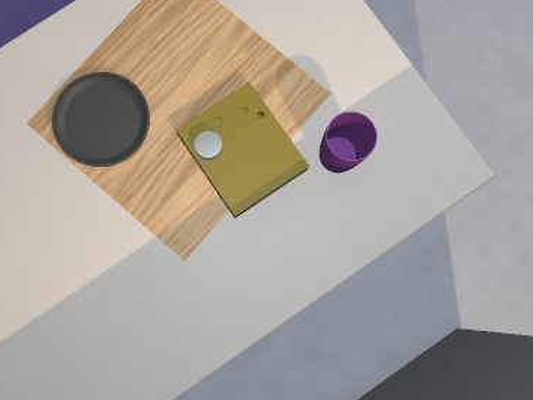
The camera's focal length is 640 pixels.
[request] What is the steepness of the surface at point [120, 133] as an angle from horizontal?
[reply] roughly 0°
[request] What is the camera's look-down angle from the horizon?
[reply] roughly 80°
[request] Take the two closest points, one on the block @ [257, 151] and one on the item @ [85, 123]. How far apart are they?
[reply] roughly 1.5 inches
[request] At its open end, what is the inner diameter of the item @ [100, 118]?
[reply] roughly 5.0 inches
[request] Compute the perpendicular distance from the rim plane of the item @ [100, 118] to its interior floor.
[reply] roughly 0.4 inches
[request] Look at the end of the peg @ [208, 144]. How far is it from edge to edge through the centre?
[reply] roughly 1.4 inches
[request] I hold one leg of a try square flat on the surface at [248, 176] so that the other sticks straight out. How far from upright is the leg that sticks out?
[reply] roughly 0°
